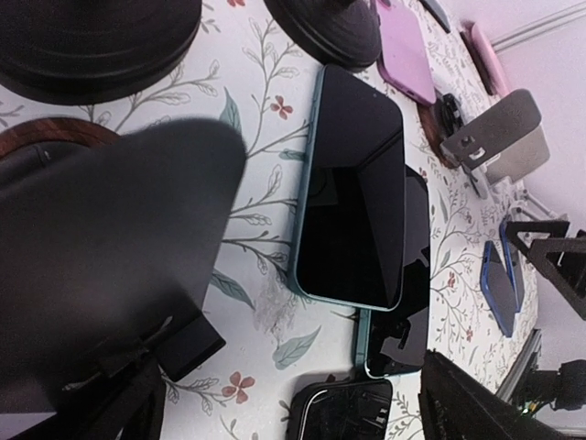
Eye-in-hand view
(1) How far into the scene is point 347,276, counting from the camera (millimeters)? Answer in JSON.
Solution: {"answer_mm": 151}
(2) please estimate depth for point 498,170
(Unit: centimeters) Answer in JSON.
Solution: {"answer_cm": 30.9}
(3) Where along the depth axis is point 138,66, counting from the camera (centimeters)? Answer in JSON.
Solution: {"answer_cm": 10.4}
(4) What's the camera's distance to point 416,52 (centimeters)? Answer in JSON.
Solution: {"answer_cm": 26.7}
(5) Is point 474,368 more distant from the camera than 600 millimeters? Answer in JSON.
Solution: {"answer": false}
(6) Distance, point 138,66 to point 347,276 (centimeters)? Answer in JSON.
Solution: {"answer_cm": 13.4}
